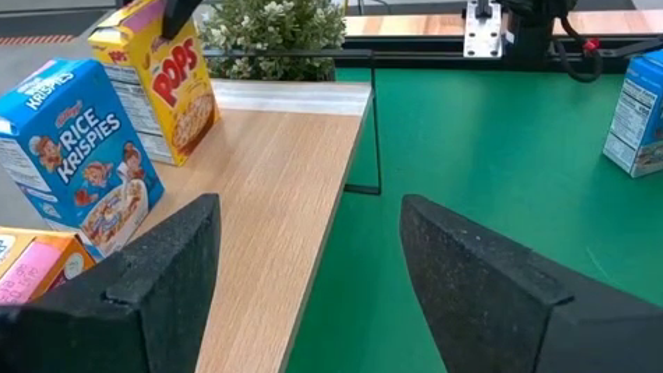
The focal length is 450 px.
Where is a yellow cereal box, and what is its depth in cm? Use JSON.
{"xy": [157, 67], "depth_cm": 33.9}
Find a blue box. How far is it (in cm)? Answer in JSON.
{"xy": [659, 134], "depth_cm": 42.0}
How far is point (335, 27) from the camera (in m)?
0.472
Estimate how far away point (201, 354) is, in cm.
25.0
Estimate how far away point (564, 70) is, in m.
0.603
